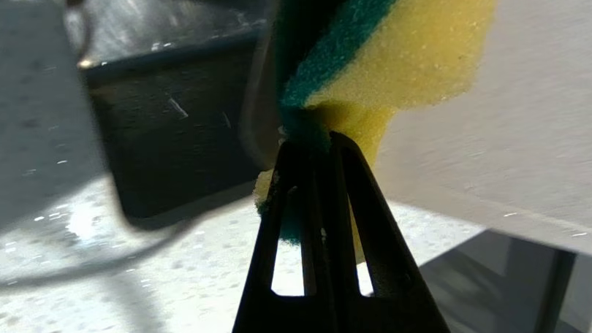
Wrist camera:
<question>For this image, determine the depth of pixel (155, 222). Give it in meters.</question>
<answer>0.197 m</answer>
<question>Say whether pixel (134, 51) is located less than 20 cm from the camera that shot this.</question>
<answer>No</answer>
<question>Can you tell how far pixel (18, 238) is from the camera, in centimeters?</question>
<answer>16.0 cm</answer>
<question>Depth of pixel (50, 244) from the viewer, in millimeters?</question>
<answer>167 mm</answer>
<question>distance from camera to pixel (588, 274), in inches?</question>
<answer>23.1 in</answer>
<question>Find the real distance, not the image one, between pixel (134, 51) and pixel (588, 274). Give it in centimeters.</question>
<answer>57.4 cm</answer>
